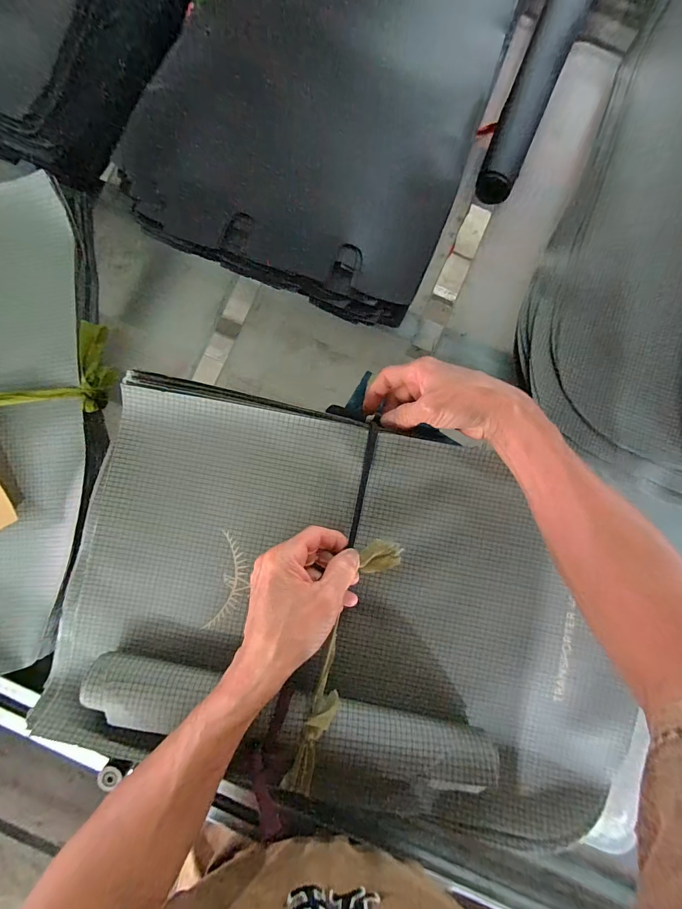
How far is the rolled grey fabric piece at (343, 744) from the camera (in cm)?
30.4
